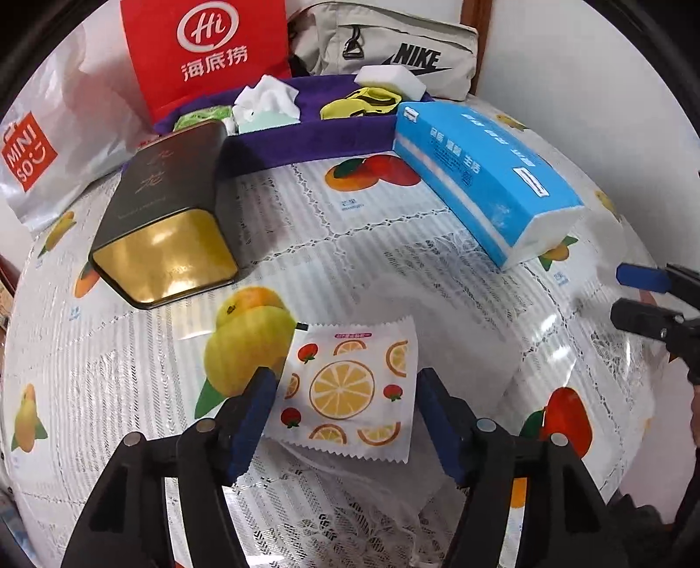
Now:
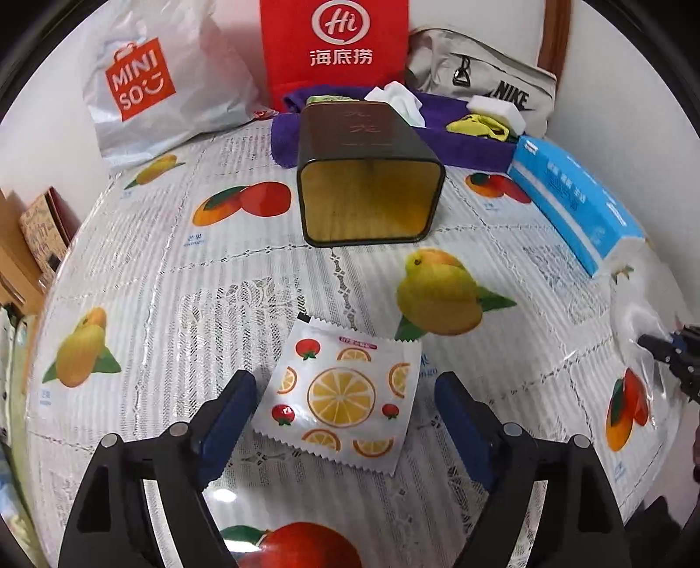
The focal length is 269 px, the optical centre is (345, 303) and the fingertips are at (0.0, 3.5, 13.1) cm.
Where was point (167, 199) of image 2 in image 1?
[62, 267]
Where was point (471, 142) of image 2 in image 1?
[332, 128]
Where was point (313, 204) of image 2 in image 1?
[129, 274]
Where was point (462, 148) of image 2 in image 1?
[320, 139]
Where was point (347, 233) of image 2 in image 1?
[170, 290]
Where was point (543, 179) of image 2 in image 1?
[428, 150]
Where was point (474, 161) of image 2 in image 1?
[341, 148]
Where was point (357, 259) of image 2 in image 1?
[175, 318]
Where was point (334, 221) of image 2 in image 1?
[154, 283]
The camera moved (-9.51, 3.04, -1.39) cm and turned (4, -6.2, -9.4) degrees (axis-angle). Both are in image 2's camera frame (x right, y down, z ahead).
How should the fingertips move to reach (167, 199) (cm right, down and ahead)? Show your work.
Match in image 1: (62, 267)
Lens distortion: too large to triangulate
Depth by eye ≈ 20.5 cm
Right of the camera ≈ -17.3 cm
Down from the camera ≈ -10.1 cm
Offset = (right, down, depth) - fingertips = (-17.3, -10.1, 20.5) - (0.0, 3.5, 13.1) = (-17.3, -13.6, 7.4) cm
Would closing now pinch that exact spot? no
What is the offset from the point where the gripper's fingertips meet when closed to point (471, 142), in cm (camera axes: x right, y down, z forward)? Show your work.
Match in image 1: (332, 128)
Lens distortion: too large to triangulate
Depth by eye ≈ 21.8 cm
Right of the camera ≈ 12.9 cm
Down from the camera ≈ -16.6 cm
Offset = (right, down, depth) - fingertips = (12.9, -16.6, 21.8) - (0.0, 3.5, 13.1) = (12.9, -20.1, 8.7) cm
Would closing now pinch that exact spot? no
